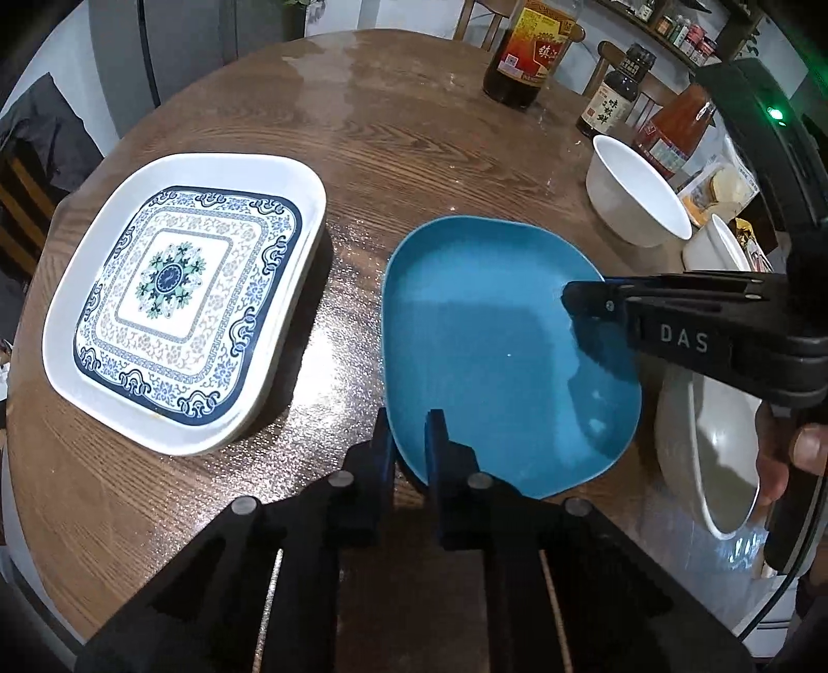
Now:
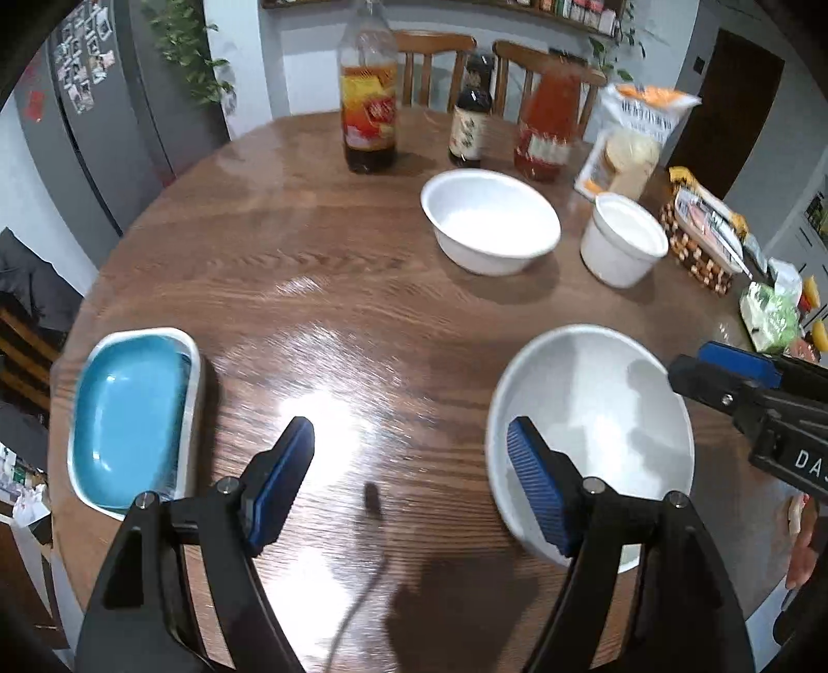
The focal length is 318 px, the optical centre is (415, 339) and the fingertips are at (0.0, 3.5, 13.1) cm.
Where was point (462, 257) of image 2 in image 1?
[614, 210]
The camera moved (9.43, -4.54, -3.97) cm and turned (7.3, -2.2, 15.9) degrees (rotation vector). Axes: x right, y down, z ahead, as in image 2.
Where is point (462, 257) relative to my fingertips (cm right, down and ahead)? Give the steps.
Match in image 1: (614, 210)
Lens distortion: too large to triangulate
Depth by eye ≈ 23.7 cm
Right of the camera ≈ 3.6 cm
Down from the camera ≈ -6.3 cm
Offset = (right, down, depth) − fingertips = (3.6, -6.3, 23.7) − (0.0, 3.5, 13.1) = (3.6, -9.8, 10.6) cm
If I closed now, would that point be between the fingertips? no
